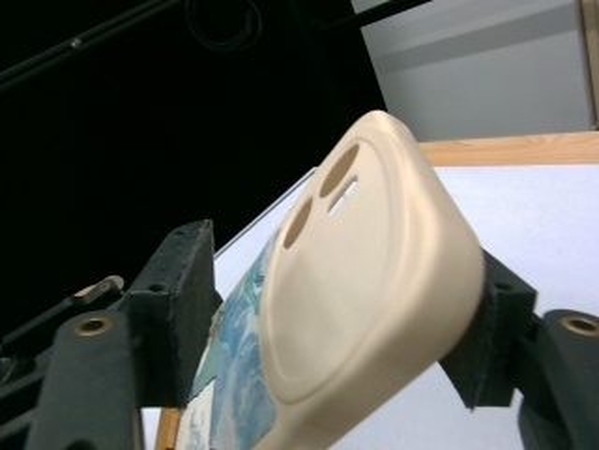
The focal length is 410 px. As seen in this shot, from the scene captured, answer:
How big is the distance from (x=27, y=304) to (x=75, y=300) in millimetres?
1168

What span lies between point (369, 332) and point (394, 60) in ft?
5.743

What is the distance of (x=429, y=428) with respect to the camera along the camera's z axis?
24.8 centimetres

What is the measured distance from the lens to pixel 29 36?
1052mm

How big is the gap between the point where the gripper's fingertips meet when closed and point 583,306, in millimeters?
242

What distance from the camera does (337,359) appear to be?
72 mm

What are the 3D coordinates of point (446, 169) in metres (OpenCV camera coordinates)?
(0.170, -0.064, 0.481)

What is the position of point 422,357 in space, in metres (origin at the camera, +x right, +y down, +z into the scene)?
(0.019, 0.021, 0.066)

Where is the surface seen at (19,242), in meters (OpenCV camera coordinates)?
(-0.782, 0.050, 1.088)

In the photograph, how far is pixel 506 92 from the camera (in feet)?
4.721

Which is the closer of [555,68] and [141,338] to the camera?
[141,338]

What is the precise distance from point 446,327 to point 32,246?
1305mm

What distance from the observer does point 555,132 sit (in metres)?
1.422

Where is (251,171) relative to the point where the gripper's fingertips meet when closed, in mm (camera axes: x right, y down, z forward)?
(-177, -200, 1362)

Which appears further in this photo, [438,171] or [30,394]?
[438,171]

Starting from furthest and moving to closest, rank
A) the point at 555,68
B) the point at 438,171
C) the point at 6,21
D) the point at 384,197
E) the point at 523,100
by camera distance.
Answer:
the point at 523,100 → the point at 555,68 → the point at 6,21 → the point at 438,171 → the point at 384,197

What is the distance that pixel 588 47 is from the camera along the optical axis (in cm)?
123.2

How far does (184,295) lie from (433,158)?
1.698ft

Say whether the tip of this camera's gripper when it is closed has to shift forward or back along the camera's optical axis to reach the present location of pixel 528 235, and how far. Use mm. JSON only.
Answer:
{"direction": "forward", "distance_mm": 228}

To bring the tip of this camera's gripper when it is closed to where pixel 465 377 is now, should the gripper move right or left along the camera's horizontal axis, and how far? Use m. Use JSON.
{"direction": "right", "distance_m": 0.030}

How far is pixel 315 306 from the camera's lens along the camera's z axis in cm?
9.1

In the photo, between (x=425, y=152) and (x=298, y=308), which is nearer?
(x=298, y=308)

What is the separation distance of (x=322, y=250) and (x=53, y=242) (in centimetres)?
126.3

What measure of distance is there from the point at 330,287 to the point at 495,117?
165.1 cm

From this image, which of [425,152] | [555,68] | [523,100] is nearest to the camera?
[425,152]

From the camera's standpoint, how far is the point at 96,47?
1141mm

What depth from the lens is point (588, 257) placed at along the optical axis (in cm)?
29.8
